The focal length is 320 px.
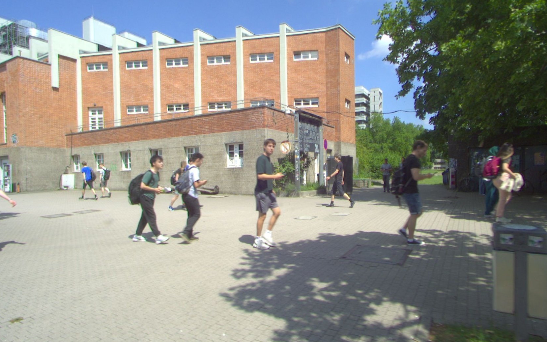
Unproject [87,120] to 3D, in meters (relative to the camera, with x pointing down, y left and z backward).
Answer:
(-3.85, 14.72, -25.56)

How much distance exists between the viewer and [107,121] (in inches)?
998

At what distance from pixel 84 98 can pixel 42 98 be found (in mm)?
2913

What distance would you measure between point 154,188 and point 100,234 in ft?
7.15

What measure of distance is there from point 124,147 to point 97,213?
11.4 meters

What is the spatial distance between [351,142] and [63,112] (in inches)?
870

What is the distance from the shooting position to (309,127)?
1611 centimetres

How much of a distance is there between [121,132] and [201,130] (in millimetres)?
7069

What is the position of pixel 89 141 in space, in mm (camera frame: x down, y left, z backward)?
(-2045, 13131, -23035)

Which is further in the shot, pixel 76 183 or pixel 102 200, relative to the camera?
pixel 76 183

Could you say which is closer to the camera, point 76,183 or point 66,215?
point 66,215

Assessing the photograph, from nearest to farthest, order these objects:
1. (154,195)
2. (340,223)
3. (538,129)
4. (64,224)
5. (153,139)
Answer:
(154,195), (340,223), (64,224), (538,129), (153,139)

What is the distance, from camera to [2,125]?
24.1 m

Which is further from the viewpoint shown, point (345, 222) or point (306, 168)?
point (306, 168)

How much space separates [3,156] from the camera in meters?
24.3

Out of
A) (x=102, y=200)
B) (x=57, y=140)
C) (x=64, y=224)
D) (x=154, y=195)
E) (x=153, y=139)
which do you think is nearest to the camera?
(x=154, y=195)

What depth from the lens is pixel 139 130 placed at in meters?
20.1

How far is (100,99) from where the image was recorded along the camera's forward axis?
25434 mm

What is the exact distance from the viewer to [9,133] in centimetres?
2336

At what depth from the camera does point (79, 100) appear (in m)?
25.4

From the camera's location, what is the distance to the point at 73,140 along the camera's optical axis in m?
24.1

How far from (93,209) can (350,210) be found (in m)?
9.23

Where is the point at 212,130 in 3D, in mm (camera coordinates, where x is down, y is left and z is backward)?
(-2049, 3249, -17097)
